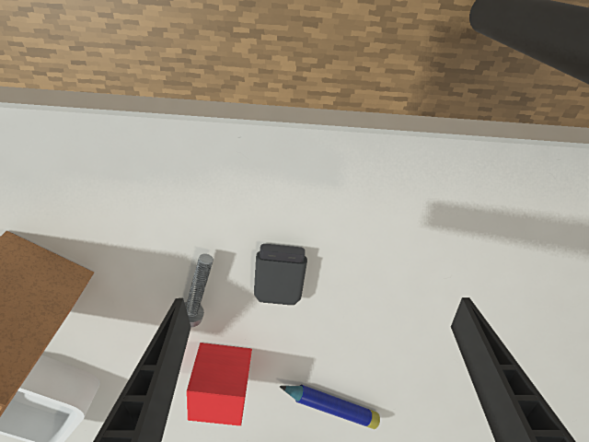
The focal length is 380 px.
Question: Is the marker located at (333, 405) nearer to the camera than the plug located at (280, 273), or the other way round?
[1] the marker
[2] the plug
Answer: [2]

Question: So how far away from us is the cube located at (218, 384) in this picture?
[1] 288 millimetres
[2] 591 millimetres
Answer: [1]

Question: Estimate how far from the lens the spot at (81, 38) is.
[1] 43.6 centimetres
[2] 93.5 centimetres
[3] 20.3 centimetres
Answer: [2]

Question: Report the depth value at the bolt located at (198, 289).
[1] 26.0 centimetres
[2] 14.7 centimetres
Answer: [1]

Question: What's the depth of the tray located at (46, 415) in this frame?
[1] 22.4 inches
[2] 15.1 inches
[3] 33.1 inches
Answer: [2]

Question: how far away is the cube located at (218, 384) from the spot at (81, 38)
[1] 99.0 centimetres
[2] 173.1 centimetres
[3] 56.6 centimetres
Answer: [1]

